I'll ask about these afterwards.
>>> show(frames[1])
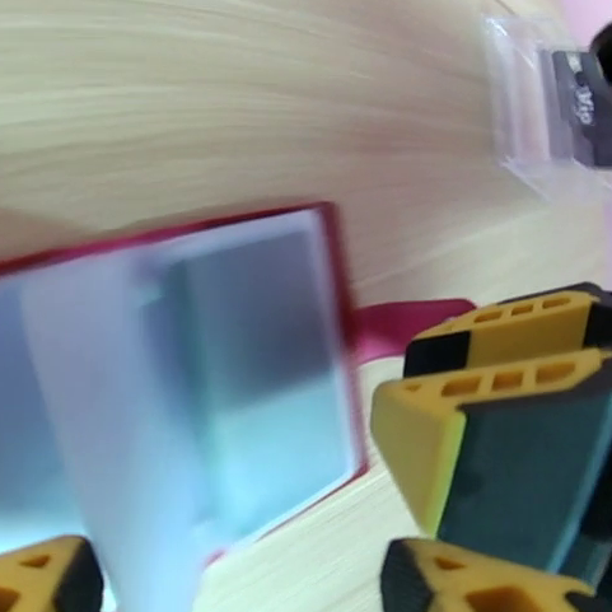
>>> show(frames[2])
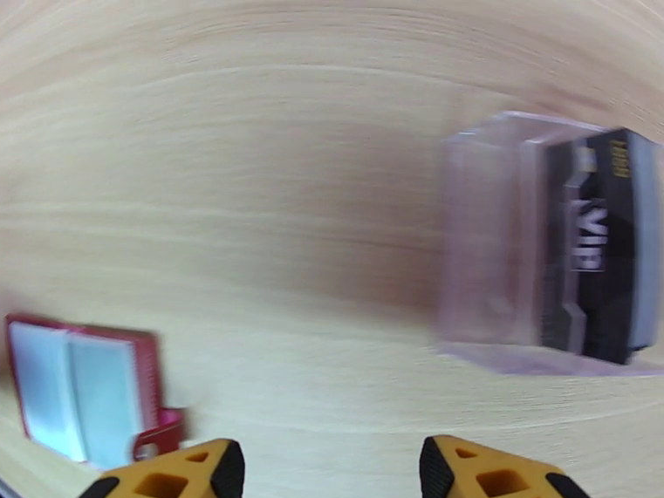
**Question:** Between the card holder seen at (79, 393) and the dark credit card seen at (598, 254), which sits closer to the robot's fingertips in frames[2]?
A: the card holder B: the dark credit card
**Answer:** B

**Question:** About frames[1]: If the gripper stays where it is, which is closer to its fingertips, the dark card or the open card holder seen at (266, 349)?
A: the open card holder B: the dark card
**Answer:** A

